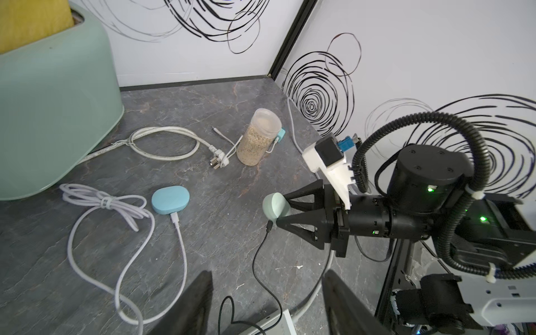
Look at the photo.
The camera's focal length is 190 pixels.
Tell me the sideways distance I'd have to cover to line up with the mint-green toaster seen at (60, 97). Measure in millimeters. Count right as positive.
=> -251
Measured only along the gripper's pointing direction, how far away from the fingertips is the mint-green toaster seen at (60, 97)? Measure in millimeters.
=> 179
